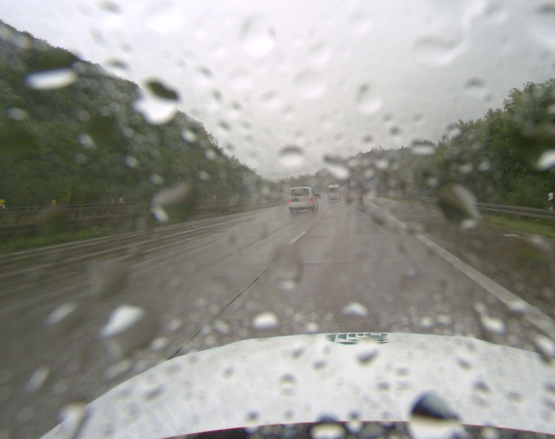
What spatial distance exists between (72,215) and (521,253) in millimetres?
15962

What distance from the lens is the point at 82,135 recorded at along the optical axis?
64809mm

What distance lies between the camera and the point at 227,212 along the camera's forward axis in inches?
1315

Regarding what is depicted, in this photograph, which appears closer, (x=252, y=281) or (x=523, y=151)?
(x=252, y=281)

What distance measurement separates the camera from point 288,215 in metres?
27.8

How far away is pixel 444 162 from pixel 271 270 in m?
43.1

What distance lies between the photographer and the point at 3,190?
44.2 meters

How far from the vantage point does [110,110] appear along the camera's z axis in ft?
216

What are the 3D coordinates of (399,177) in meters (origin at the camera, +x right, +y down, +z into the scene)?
(25.49, -8.33, 75.34)

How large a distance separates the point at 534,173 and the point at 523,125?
4.55m

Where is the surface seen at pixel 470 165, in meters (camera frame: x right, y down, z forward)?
(18.58, -4.95, 33.69)

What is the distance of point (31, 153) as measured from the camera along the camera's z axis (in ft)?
163

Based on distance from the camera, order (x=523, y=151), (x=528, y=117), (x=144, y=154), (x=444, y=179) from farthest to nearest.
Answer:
(x=144, y=154)
(x=444, y=179)
(x=523, y=151)
(x=528, y=117)

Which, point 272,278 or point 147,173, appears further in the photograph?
point 147,173

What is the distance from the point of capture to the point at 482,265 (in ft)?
23.8

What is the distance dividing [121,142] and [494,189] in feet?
193

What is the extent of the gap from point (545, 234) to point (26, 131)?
55.6 metres

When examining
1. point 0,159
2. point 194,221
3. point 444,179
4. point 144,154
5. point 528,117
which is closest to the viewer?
point 528,117

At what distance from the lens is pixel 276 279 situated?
7297 millimetres

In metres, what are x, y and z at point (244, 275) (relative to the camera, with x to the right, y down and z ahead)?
(-0.53, 1.04, 7.79)

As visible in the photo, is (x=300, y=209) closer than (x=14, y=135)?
Yes

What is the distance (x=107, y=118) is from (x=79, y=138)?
16.5ft

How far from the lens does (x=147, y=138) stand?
77.2 m
